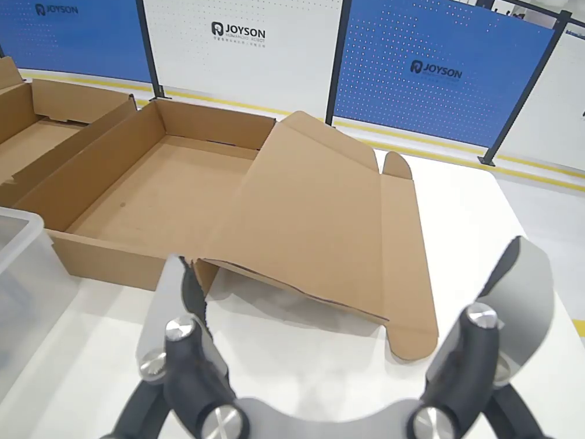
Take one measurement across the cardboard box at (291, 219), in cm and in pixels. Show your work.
Real size ≈ 48.0 cm
Endpoints: (68, 162), (424, 254)
Apparent size = √((424 - 68)² + (254 - 162)²) = 368 px
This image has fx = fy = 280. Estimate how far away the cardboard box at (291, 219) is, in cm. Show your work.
Depth = focal length × real size / apparent size = 280 × 48.0 / 368 = 36.5 cm
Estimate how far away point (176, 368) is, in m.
0.068
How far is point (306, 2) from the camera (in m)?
1.847
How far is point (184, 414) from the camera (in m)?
0.062
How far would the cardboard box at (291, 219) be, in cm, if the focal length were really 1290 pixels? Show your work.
Depth = focal length × real size / apparent size = 1290 × 48.0 / 368 = 168.3 cm
